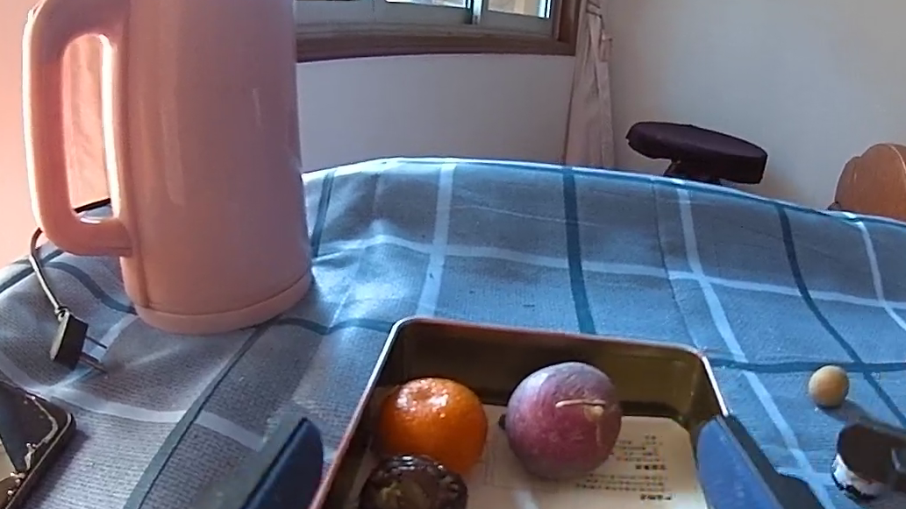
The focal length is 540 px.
For a two-finger grasp, how wide is the passion fruit at (563, 420)? No need to be exact. Tell me briefly. 48 millimetres wide.
When you look at this picture and think about how far things are from the camera, which would you say is nearer, the passion fruit at (563, 420) or the metal tray at (548, 336)? Tell me briefly. The passion fruit, by the look of it.
Determine the distance from the passion fruit at (563, 420) to the metal tray at (548, 336). No need to be exact. Answer in a sentence. My estimate is 56 millimetres.
